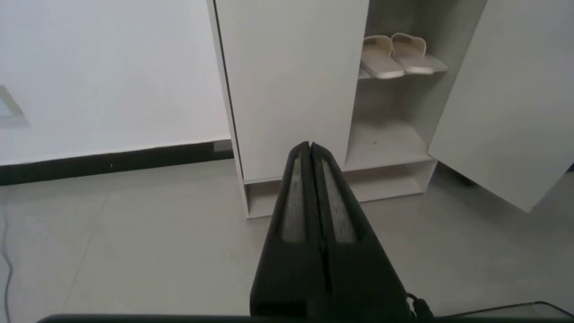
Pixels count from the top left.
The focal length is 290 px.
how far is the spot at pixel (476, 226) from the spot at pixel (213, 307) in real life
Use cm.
70.4 cm
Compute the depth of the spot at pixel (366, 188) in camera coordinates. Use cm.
85.6 cm
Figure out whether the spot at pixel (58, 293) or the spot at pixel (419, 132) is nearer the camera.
the spot at pixel (58, 293)
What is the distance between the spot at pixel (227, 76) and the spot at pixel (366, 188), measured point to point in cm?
53.1 cm
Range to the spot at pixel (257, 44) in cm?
48.7 cm
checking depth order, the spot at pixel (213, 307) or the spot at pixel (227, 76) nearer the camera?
the spot at pixel (227, 76)
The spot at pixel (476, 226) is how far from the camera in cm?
78.2 cm
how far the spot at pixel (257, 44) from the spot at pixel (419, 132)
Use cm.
55.7 cm
